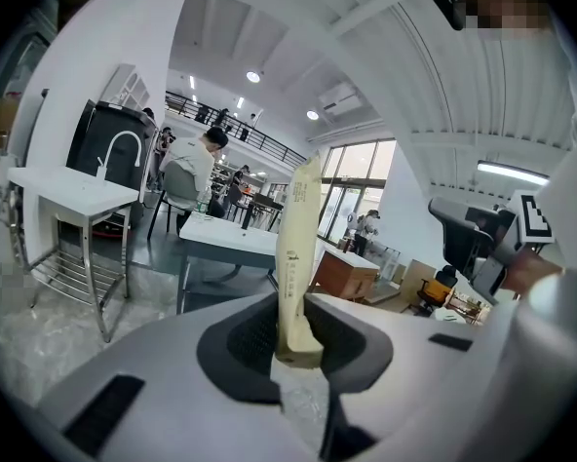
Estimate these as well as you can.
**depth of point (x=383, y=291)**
237.3 cm.

